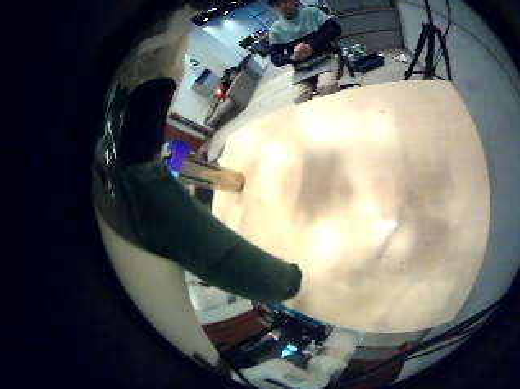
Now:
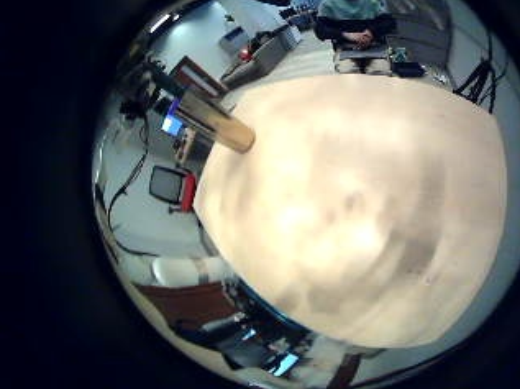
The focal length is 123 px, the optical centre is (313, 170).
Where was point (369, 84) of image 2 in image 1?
[316, 107]
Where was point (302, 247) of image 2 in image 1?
[294, 252]
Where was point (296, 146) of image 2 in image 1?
[273, 178]
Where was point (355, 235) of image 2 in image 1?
[326, 235]
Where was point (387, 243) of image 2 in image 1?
[352, 236]
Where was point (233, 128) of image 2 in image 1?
[225, 176]
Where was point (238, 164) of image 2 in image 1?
[237, 201]
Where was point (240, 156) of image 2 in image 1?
[236, 194]
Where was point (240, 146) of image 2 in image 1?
[234, 187]
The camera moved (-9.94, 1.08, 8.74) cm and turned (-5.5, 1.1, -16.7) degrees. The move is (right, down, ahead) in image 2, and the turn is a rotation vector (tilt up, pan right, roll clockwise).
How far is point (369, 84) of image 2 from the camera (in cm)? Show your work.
Same point in image 1: (316, 107)
Lens distortion: too large to triangulate
Depth ≈ 31.1 cm
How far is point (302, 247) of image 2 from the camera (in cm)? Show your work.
Same point in image 1: (294, 252)
Lens distortion: too large to triangulate
Depth ≈ 24.4 cm
